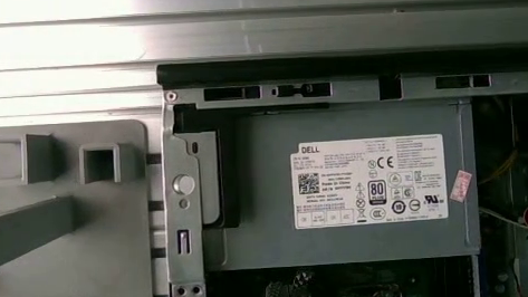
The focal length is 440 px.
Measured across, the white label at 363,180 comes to 1.6 in.
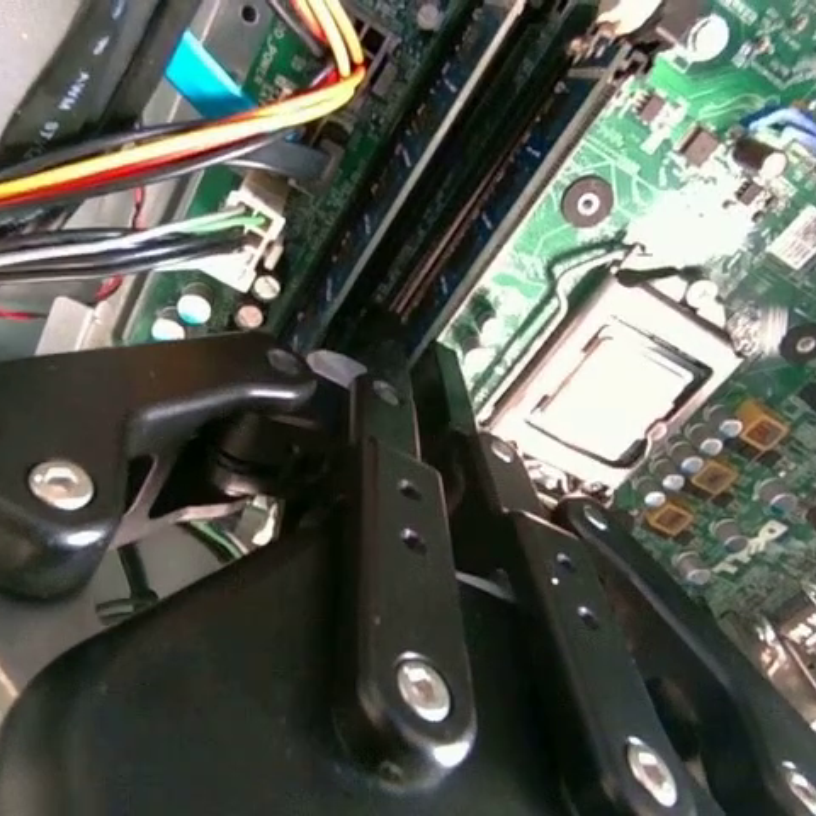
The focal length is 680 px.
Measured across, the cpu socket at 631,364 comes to 2.2 in.
